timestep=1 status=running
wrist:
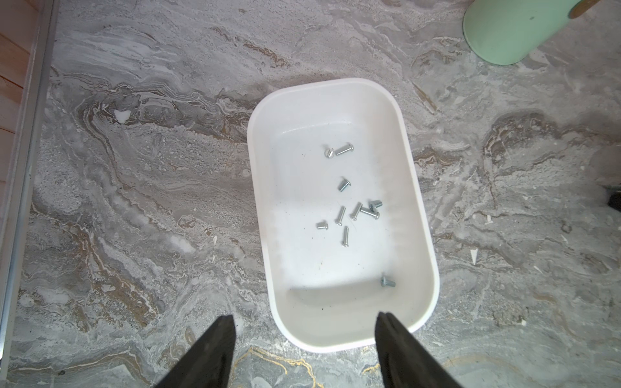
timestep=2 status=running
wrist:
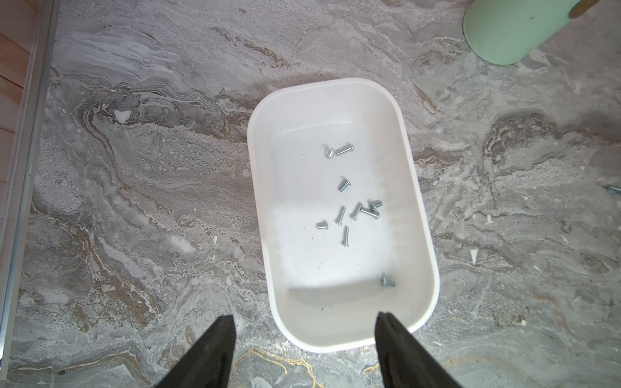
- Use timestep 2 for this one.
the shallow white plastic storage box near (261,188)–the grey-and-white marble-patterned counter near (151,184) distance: 160 mm.
